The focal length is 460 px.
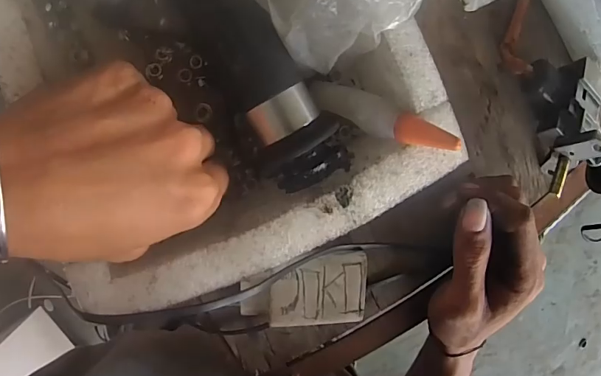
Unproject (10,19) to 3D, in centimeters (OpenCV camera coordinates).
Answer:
(-13.4, -7.9, 17.3)

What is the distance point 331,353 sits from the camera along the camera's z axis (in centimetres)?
33.7

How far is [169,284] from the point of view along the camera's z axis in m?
0.20

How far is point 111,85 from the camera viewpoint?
16.3 centimetres

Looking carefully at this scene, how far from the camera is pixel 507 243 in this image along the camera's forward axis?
0.25 meters

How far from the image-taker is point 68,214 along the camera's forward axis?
0.14 metres

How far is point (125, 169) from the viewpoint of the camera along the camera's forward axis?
0.505 feet

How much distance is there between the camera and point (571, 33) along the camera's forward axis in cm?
28.8

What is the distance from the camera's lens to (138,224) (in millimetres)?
164

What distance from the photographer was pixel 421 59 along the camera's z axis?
20.5cm

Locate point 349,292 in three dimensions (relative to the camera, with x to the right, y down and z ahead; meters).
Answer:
(0.033, 0.066, 0.283)
